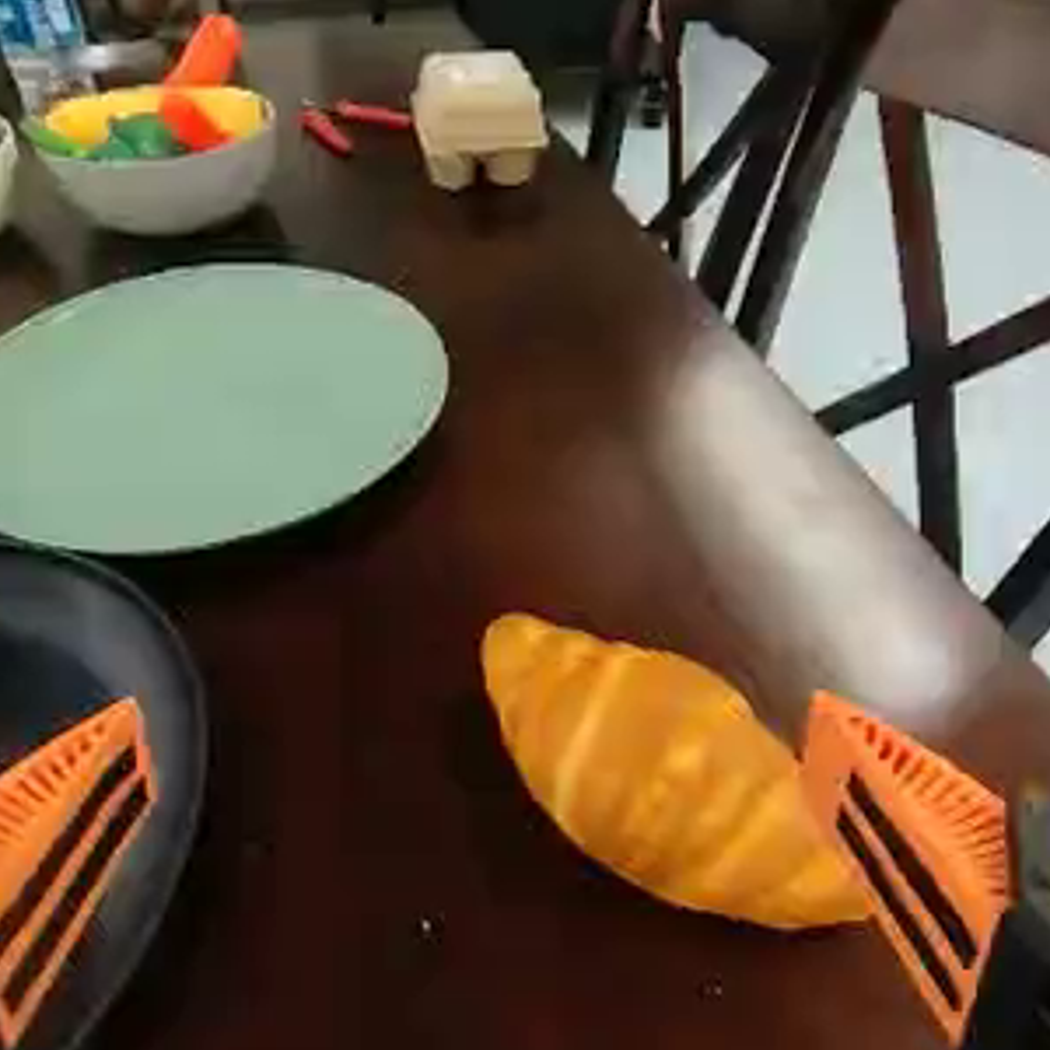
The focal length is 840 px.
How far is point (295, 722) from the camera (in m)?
0.301
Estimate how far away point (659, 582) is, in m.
0.346
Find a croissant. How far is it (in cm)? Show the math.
Location: (635, 747)
Opposite edges: (504, 616), (814, 926)
Size in the image = √((814 - 504)² + (926 - 616)²) = 438 px
Real size ≈ 13.2 cm
Distance from the camera = focal length · real size / size in the image = 840 · 13.2 / 438 = 25.3 cm
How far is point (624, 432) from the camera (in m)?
0.419
